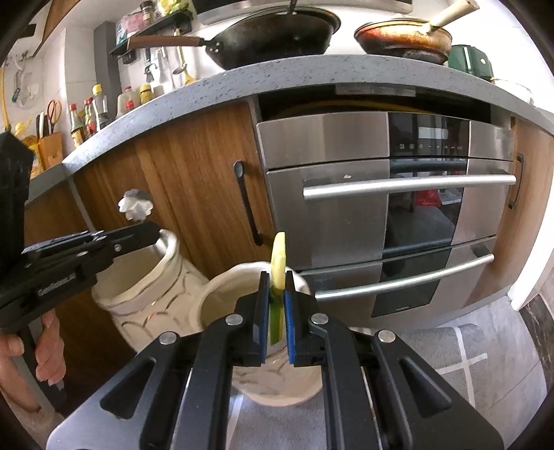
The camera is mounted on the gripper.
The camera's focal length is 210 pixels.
the wood cabinet at (194, 180) distance from lens ... 13.2 in
point (220, 280) distance from lens ... 6.0 in
point (134, 166) distance from lens ... 12.6 in
point (116, 295) distance from lens ... 5.1 in
